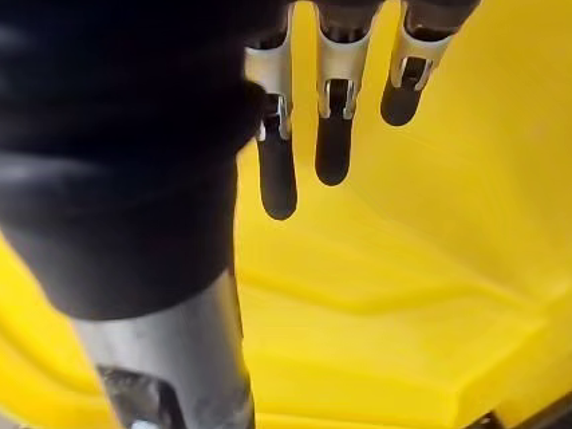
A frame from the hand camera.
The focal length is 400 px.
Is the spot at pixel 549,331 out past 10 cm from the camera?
Yep.

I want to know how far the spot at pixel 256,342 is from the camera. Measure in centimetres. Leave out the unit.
23.0

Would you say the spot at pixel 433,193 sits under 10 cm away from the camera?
Nope.

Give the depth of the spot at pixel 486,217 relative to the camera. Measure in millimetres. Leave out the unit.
221

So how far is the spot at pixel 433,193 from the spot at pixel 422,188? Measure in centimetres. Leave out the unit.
0.8

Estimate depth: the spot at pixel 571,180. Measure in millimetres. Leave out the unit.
214

